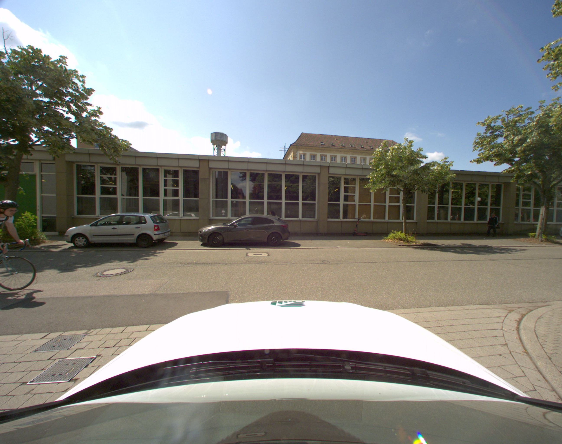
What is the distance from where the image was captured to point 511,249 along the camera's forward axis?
34.0 ft

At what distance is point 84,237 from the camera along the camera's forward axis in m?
8.74

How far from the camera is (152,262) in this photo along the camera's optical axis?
6510mm

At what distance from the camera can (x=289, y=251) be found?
8.86 meters

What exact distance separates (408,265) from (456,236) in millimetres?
12125

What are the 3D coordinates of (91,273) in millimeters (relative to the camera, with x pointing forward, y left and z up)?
(5238, 4813, -1306)

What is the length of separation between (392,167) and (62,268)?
13.2 m

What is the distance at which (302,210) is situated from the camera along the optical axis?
15342 millimetres

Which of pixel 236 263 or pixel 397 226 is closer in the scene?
pixel 236 263

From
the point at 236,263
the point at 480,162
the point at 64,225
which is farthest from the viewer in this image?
the point at 480,162

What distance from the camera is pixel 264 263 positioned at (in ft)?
21.2

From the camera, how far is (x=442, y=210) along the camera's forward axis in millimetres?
16145

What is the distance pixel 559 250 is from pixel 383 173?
9009mm

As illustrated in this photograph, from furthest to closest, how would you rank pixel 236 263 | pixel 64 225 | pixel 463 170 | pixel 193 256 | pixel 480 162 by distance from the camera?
pixel 463 170 > pixel 480 162 > pixel 64 225 > pixel 193 256 > pixel 236 263

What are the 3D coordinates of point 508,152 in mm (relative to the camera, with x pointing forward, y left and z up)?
(11661, -12428, 3732)

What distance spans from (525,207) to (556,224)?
10.9 feet

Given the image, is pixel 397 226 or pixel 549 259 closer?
pixel 549 259

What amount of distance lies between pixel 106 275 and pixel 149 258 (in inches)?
75.7

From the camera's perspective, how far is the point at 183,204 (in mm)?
13221

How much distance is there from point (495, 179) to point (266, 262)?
19.5m

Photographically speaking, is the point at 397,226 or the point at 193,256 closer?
the point at 193,256

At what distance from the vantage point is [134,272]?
545cm

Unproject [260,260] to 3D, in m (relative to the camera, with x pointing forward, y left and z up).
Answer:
(6.96, 0.81, -1.30)
